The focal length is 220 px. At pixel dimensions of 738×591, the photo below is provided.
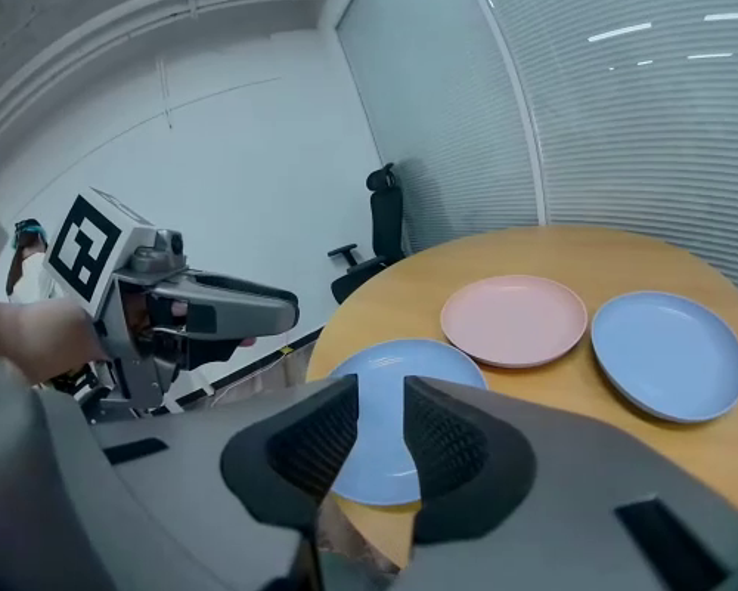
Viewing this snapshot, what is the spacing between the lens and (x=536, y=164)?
25.69 inches

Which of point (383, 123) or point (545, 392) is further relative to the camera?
point (383, 123)

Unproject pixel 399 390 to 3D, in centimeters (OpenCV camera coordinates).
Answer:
(4.7, 15.2, 34.6)

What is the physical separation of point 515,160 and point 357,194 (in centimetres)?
124.5

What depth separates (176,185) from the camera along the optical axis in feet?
3.970

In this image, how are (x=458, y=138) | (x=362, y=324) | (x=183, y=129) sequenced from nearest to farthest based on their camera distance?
(x=362, y=324) < (x=458, y=138) < (x=183, y=129)

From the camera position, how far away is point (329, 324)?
1.998 feet

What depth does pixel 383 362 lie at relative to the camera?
0.395 m

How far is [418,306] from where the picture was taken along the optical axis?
545mm

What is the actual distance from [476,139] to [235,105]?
67.16 inches

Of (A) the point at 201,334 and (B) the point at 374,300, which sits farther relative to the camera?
(B) the point at 374,300

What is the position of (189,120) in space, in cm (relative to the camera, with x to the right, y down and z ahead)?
(-135.3, -124.5, 108.1)

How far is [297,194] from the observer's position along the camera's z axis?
1.552 metres

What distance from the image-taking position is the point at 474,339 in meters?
0.380

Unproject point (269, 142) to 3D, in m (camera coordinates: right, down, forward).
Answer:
(-0.758, -1.123, 1.354)

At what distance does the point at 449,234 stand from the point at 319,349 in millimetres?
1149

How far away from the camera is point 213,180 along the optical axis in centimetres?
130.4

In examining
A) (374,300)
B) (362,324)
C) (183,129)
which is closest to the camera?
(362,324)

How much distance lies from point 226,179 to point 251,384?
1.617m

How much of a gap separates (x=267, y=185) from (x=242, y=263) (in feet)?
2.042

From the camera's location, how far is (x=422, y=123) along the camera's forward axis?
1.035 metres

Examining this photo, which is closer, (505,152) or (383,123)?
(505,152)

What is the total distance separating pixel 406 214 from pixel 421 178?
36.7 cm
